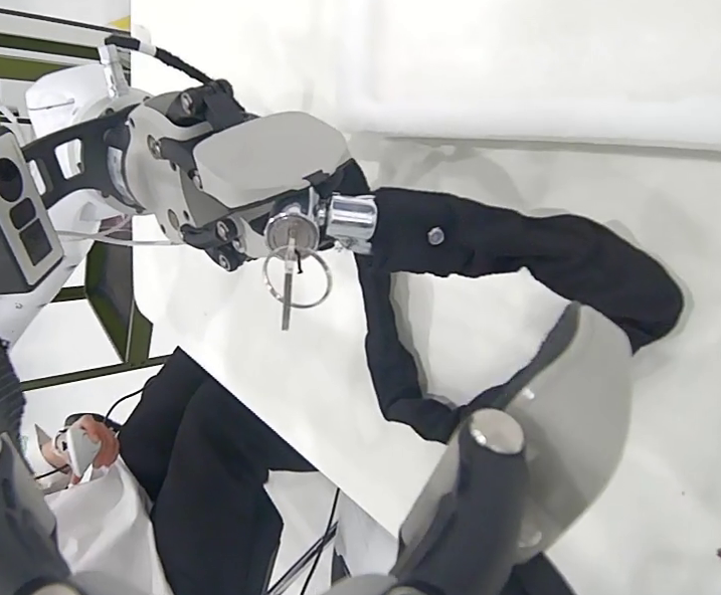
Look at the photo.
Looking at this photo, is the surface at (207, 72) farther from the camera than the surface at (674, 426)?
yes
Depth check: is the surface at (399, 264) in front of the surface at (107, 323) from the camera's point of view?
yes
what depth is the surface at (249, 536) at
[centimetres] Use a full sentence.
The distance from the camera to the surface at (249, 536) comes out to 69.3 centimetres.
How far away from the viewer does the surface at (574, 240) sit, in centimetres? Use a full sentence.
Along the camera's viewing axis, the surface at (574, 240) is 21.6 centimetres out.
